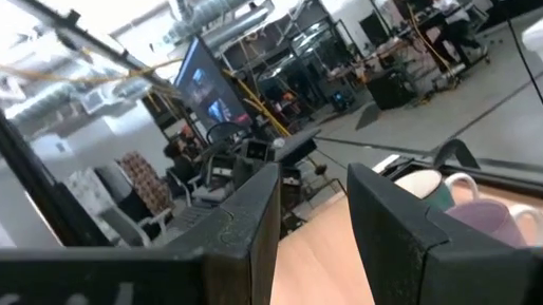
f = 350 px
**Question:** Please estimate how far the mug near (x=485, y=214) lies ahead of the gripper tips along its pointing axis. I need it in mm.
**Answer:** about 244mm

**Question:** vertical distance from gripper axis to the handle near (x=518, y=209) (end-effector frame), in mm?
**Answer:** down 179mm

**Question:** How much do the fingers need to go left or right to get in line with the handle near (x=518, y=209), in mm?
**Answer:** right 252mm

**Question:** How far must I translate sideways so my jaws align with the mug near (x=485, y=214), in mm?
**Answer:** right 226mm

**Question:** In the image, to point at the mug near (x=485, y=214), up or down for the end effector?
**Answer:** down

